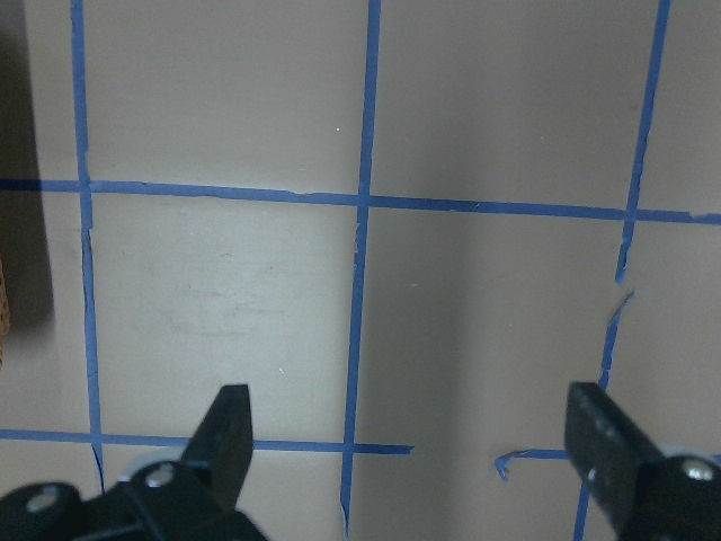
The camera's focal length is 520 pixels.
1. Which is at less depth: pixel <16, 506> or pixel <568, 30>? Tell me briefly.
In the depth comparison of pixel <16, 506> and pixel <568, 30>, the closer one is pixel <16, 506>.
2. What is the distance between the camera and pixel <404, 78>? (in centimeters) Tell me briefly.
In camera coordinates, pixel <404, 78> has a depth of 44.7 cm.
3. What distance separates pixel <516, 59> from the camera? (in centimeters) Tell me briefly.
In this image, the depth of pixel <516, 59> is roughly 44.8 cm.
